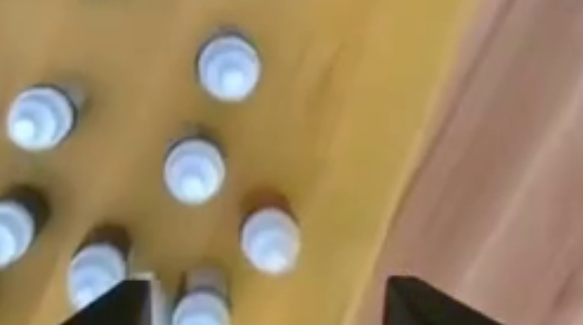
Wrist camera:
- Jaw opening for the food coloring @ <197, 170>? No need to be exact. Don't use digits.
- Two centimetres
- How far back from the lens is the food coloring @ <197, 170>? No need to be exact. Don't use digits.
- Twenty-two centimetres
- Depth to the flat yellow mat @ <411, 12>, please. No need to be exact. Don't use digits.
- Twenty-five centimetres
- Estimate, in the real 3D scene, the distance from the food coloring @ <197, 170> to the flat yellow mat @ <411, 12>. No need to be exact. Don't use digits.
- Nine centimetres
